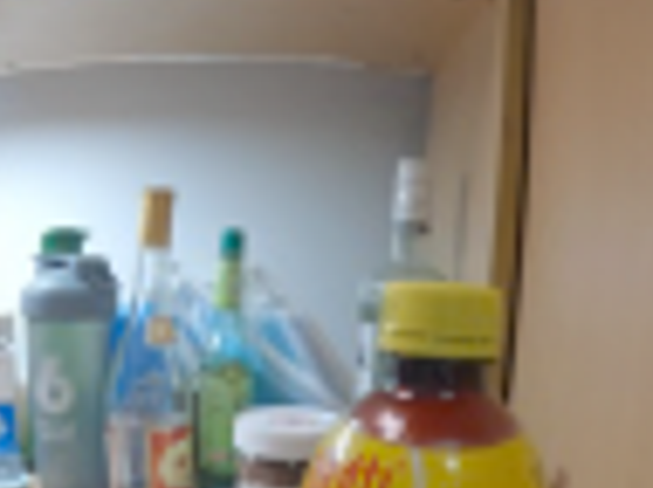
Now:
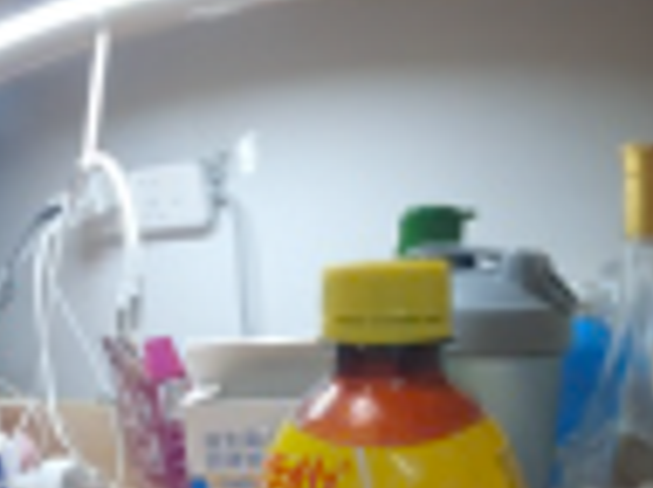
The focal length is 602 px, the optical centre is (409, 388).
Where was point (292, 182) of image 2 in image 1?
[5, 204]
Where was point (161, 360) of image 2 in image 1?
out of view
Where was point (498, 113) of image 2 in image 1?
[149, 155]
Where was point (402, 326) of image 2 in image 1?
moved
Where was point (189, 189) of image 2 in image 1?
out of view
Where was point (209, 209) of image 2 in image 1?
out of view
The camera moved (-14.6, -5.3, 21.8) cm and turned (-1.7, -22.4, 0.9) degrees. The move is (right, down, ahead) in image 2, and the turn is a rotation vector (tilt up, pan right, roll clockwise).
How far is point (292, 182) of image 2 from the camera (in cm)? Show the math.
Same point in image 1: (5, 204)
Lens distortion: too large to triangulate
Depth ≈ 60.2 cm
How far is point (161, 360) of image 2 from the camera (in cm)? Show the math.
Same point in image 1: out of view, so can't triangulate
Depth ≈ 43.5 cm
